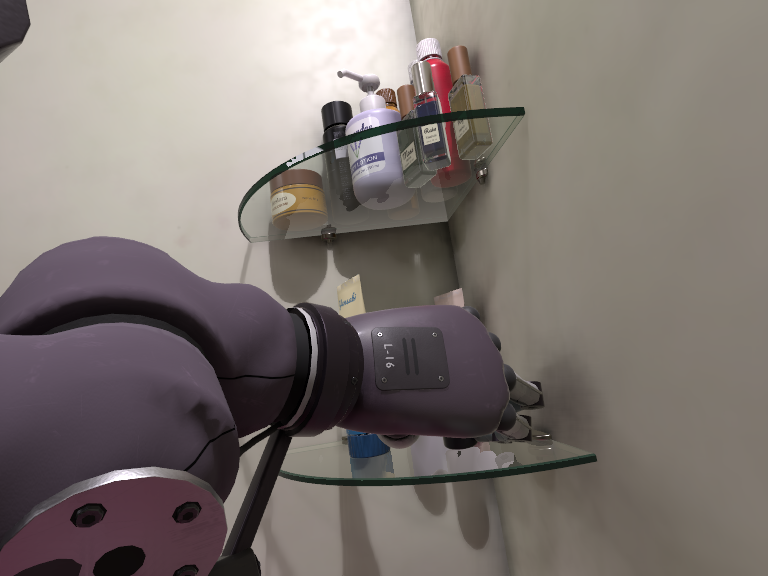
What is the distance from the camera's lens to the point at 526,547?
41.5 centimetres

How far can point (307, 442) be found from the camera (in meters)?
0.476

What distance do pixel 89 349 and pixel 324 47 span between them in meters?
0.547

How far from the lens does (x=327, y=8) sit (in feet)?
1.874

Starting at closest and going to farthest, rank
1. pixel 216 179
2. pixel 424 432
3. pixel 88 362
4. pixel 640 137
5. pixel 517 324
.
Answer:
1. pixel 88 362
2. pixel 640 137
3. pixel 424 432
4. pixel 517 324
5. pixel 216 179

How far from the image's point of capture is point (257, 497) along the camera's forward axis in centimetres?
20.2

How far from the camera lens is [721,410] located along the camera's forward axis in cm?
18.2

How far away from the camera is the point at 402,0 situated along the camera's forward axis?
58.4 centimetres

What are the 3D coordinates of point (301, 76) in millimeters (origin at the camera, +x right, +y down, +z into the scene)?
(-100, -257, 551)

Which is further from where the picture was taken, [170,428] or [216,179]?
[216,179]

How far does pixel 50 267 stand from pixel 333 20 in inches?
20.85

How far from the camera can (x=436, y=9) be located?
18.86 inches

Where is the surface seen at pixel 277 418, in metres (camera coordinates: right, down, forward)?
(-0.048, 0.059, 0.207)

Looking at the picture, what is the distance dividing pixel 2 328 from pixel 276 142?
44.0 cm

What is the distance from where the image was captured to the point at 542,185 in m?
0.303

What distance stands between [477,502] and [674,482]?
303mm

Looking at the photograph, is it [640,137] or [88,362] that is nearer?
[88,362]

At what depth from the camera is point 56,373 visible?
102 mm

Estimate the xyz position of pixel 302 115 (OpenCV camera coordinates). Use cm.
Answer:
(-9.7, -20.6, 54.2)

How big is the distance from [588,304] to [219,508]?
0.751 feet

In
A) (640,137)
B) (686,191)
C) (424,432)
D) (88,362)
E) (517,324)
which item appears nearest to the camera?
(88,362)

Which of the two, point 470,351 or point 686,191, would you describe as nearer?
point 686,191

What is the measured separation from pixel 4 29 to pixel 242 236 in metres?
0.487
